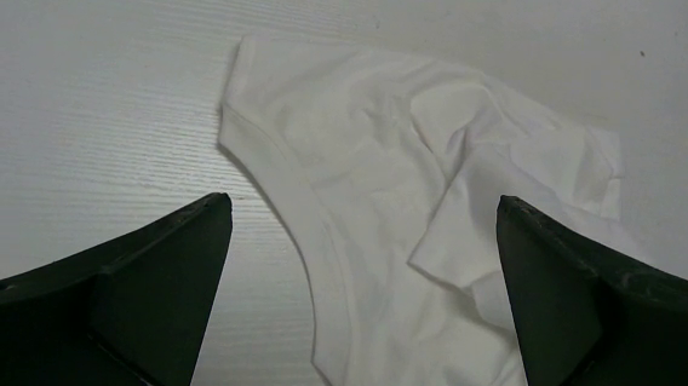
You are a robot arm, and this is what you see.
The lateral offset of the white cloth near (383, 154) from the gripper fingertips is 0.8 cm right.
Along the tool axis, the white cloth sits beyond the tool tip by 13.3 cm.
